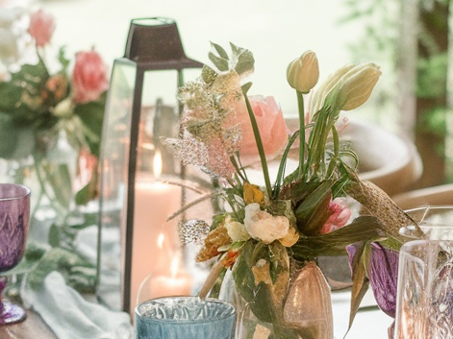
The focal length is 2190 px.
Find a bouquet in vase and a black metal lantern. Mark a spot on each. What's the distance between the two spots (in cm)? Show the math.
Bouquet in vase: at (280, 210), depth ≈ 227.0 cm
Black metal lantern: at (141, 164), depth ≈ 275.6 cm
Gap across the image ≈ 17.8 cm
Depth gap = 275.6 − 227.0 = 48.6 cm
Total distance = √(gap across the image² + depth gap²) = √(17.8² + 48.6²) = 51.8 cm
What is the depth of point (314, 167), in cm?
229.0
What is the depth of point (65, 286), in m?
2.803
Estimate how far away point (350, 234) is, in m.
2.288
